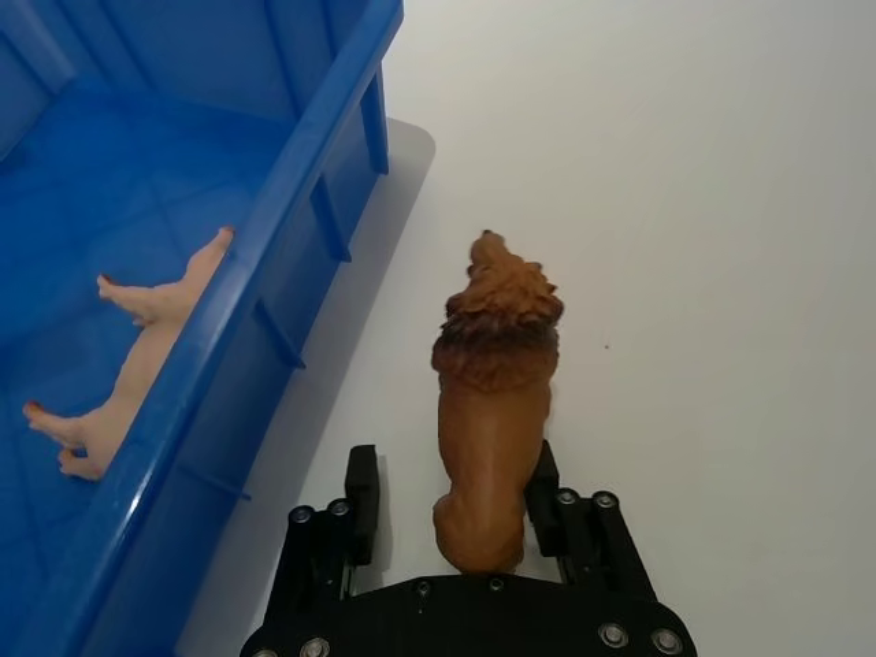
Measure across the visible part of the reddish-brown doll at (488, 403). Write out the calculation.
Actual span ≈ 3.0 cm
Endpoints: (441, 396), (548, 413)
Apparent span = √((548 - 441)² + (413 - 396)²) = 108 px
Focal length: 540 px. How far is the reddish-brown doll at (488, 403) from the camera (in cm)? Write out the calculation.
Distance = focal length × actual span / apparent span = 540 × 3.0 / 108 = 15.0 cm
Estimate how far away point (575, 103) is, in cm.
25.3
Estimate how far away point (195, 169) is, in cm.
23.1
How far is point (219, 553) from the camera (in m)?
0.17
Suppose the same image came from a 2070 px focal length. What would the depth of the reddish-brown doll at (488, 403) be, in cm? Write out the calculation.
Distance = focal length × actual span / apparent span = 2070 × 3.0 / 108 = 57.5 cm
